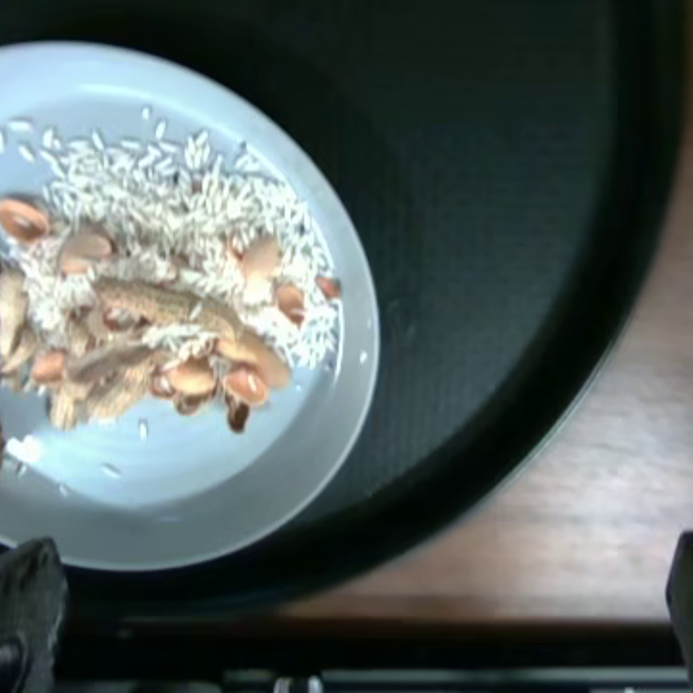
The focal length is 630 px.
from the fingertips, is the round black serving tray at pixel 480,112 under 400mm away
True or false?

true

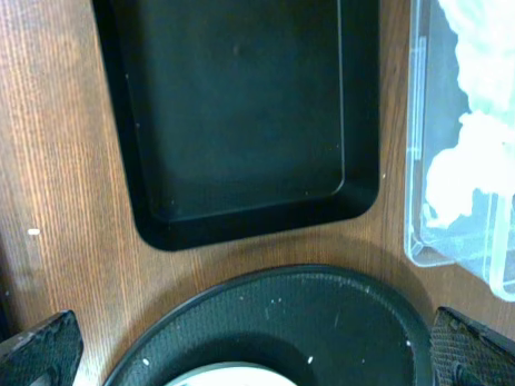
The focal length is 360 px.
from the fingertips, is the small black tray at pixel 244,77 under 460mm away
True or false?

true

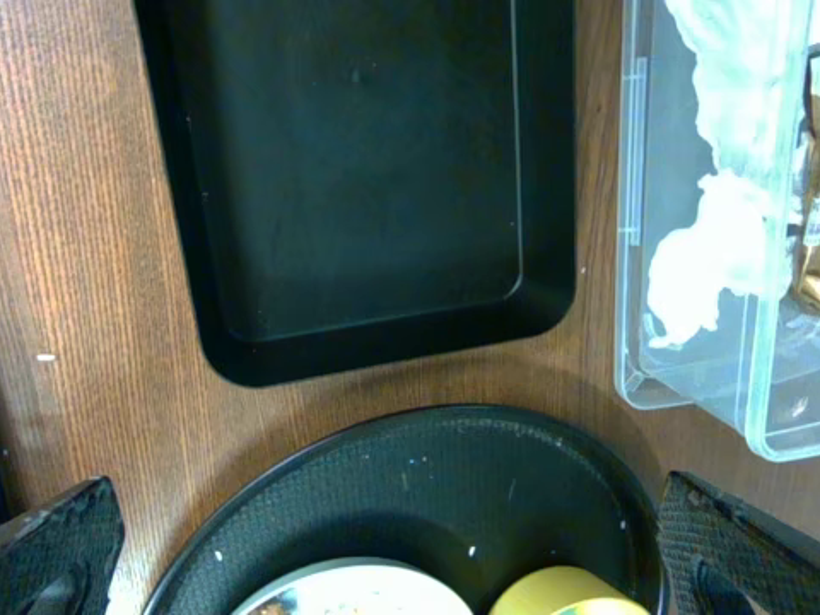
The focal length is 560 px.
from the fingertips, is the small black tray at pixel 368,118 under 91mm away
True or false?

false

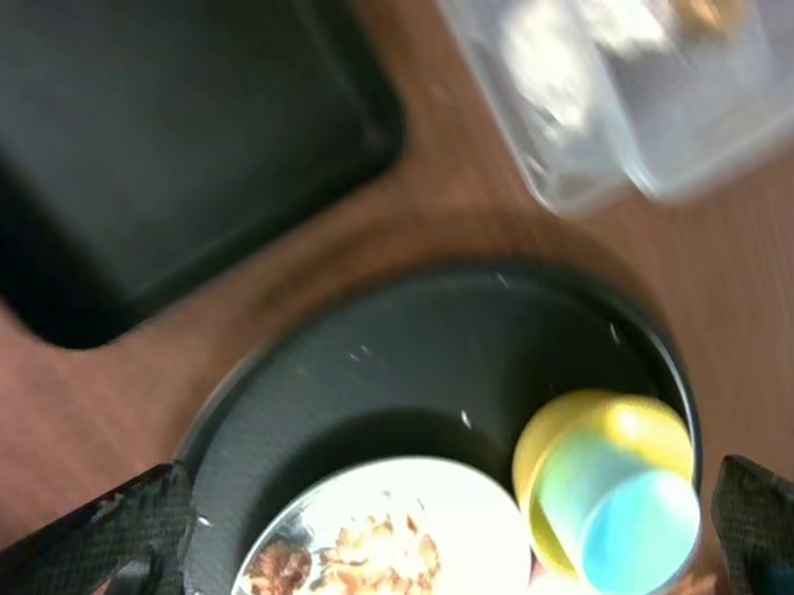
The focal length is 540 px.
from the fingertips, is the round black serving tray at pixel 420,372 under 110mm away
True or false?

false

